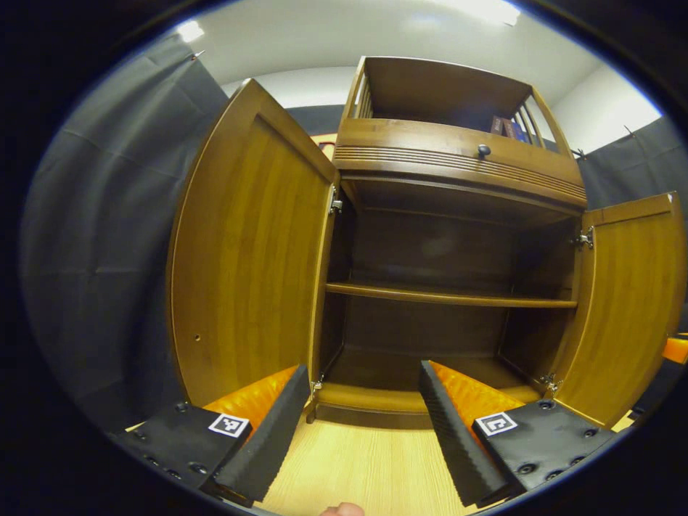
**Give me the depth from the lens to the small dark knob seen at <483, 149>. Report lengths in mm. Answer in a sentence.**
The camera is 330 mm from the small dark knob seen at <483, 149>.

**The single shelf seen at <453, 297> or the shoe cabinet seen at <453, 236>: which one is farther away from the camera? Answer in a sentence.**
The shoe cabinet is farther.

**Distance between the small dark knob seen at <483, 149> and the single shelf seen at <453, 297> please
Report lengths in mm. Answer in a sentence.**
I'd say 317 mm.

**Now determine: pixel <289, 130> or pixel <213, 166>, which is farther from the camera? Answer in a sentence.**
I think pixel <289, 130>.

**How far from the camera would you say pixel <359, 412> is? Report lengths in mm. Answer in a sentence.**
I'd say 463 mm.

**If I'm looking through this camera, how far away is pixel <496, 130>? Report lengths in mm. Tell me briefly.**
504 mm, roughly.

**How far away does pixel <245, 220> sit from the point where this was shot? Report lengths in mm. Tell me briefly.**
205 mm.

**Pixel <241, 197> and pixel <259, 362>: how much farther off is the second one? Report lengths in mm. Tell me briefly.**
About 51 mm.

